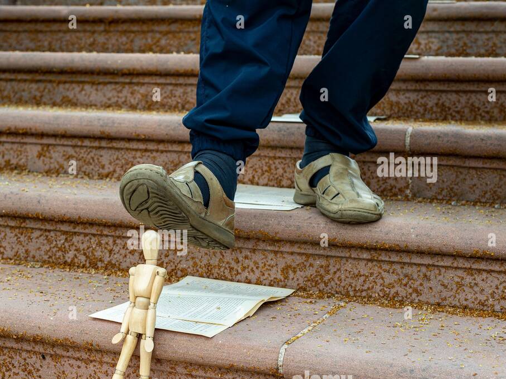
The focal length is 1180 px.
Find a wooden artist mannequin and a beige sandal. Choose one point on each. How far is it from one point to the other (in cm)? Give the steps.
Wooden artist mannequin: pixel (136, 327), depth ≈ 194.4 cm
Beige sandal: pixel (180, 203), depth ≈ 201.7 cm
Difference in the image plane ≈ 22.1 cm
Depth difference = 201.7 − 194.4 = 7.3 cm
Distance = √(difference in the image plane² + depth difference²) = √(22.1² + 7.3²) = 23.3 cm
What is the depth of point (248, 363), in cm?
195.0
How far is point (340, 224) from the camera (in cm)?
218.2
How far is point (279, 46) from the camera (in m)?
2.12
